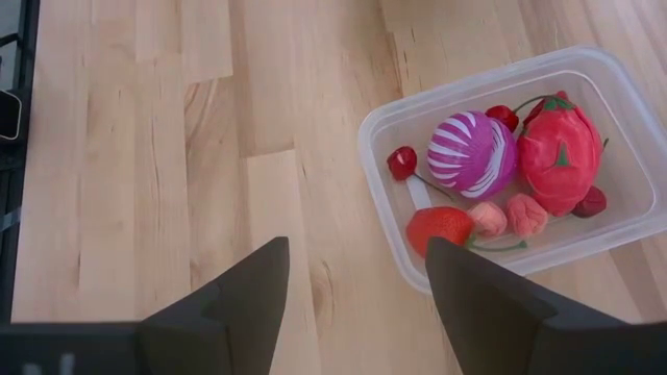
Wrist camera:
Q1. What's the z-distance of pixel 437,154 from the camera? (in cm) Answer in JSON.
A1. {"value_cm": 22.1}

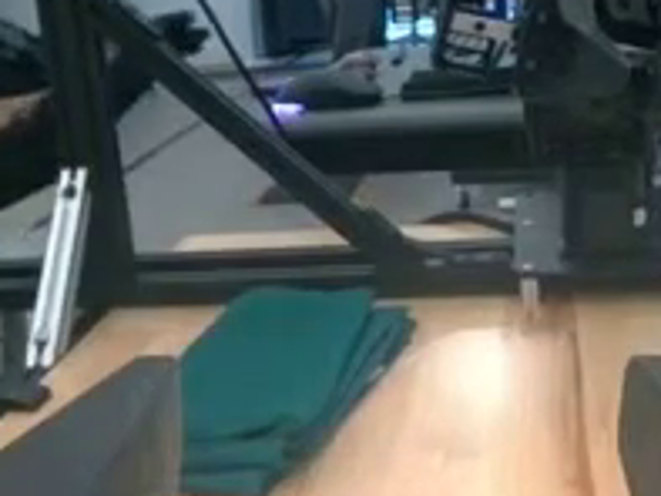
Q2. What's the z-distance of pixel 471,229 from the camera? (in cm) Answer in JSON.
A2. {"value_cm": 90.5}

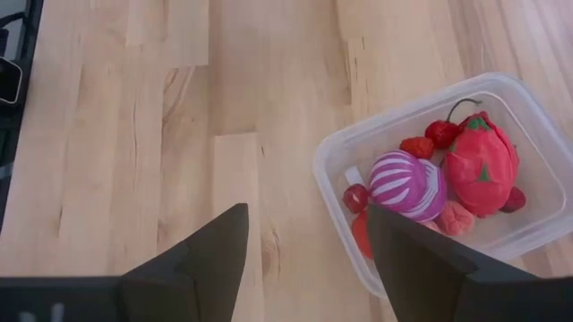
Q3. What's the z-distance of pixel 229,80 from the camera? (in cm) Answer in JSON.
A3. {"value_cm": 29.0}

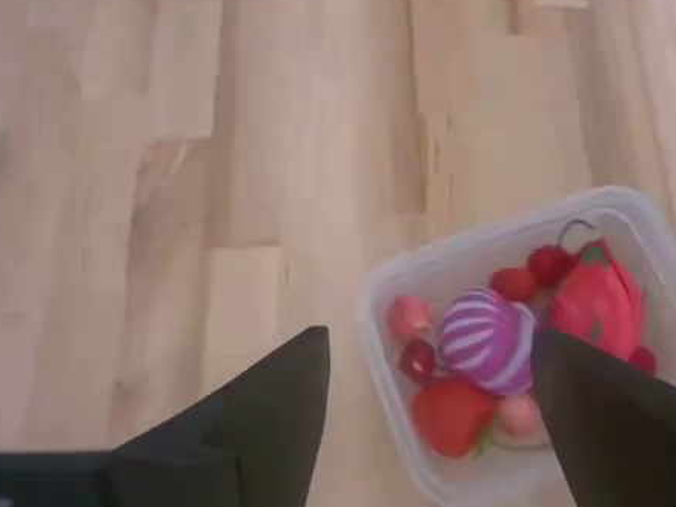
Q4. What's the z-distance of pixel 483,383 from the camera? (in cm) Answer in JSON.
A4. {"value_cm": 24.2}

